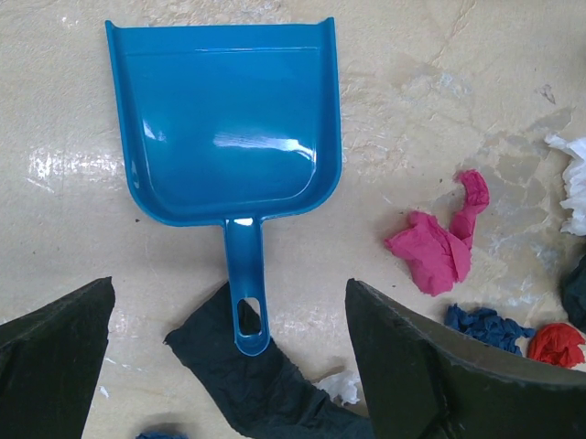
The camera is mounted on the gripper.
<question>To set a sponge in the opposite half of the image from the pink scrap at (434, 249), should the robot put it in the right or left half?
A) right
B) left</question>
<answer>B</answer>
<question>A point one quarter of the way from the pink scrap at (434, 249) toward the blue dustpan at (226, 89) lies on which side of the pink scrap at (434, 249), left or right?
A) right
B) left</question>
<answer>B</answer>
